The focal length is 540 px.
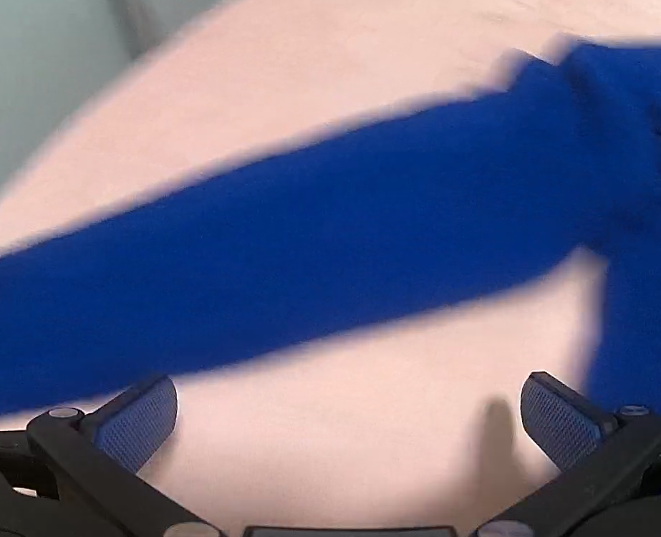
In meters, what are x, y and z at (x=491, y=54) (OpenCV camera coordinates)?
(0.098, -0.130, 0.298)

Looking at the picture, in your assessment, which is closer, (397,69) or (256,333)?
(256,333)

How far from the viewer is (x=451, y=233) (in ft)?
0.68

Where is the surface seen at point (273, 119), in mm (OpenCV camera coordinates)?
(-30, -79, 276)

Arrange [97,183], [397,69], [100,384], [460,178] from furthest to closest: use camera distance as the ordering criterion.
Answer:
1. [397,69]
2. [97,183]
3. [460,178]
4. [100,384]

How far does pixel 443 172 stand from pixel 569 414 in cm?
14.4

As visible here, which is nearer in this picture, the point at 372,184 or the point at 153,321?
the point at 153,321

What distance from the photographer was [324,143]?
0.816 feet

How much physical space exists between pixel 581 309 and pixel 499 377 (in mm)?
43

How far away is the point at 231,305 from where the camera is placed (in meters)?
0.20

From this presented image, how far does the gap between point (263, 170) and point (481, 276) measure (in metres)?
0.11

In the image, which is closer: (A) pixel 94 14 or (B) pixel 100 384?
(B) pixel 100 384

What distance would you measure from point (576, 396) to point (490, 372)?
60mm

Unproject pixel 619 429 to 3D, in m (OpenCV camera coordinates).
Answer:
(0.053, 0.030, 0.086)

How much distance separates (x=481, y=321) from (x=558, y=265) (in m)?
0.04

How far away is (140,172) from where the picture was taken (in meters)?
0.26

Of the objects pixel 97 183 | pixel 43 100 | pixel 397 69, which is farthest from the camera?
pixel 43 100

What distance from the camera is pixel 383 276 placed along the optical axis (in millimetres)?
199

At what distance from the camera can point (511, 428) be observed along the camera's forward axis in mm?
156

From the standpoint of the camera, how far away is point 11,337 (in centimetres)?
19.6

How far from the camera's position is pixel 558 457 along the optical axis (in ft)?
0.36

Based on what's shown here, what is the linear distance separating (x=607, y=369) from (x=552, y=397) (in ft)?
0.21

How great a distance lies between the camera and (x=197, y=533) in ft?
0.20
